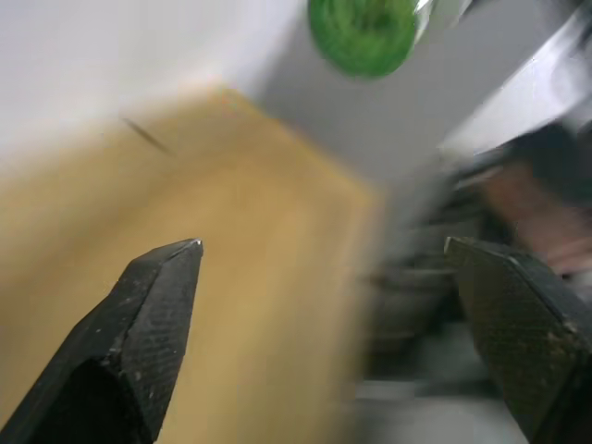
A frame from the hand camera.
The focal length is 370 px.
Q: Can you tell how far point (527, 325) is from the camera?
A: 6.8 cm
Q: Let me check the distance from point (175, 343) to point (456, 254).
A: 7.4 cm
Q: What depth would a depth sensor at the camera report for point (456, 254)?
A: 9.9 cm
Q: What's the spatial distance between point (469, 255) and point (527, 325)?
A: 2.7 cm
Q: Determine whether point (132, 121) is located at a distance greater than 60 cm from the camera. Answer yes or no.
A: No
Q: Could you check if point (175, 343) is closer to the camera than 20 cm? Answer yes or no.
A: Yes
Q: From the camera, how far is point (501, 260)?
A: 7.9 cm
